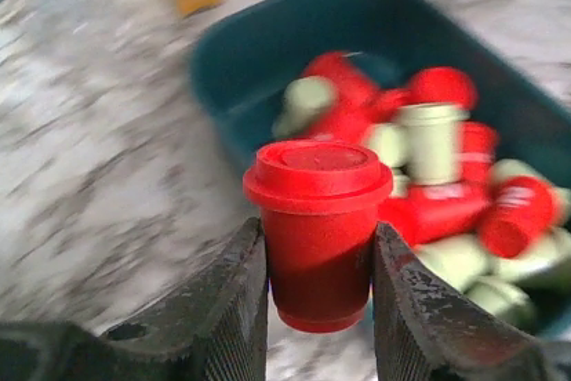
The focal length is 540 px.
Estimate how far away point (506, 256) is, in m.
0.27
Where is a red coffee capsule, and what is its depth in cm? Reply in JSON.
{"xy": [317, 192], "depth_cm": 12.1}
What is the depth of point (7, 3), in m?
0.40
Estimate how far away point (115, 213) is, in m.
0.31
